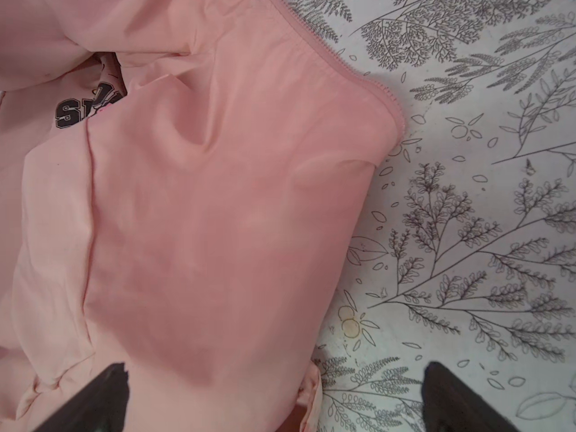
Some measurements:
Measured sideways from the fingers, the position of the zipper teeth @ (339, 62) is 5 centimetres right.
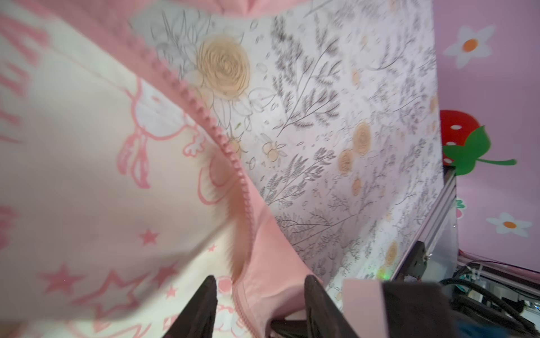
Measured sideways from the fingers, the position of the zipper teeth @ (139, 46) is 7 centimetres left.
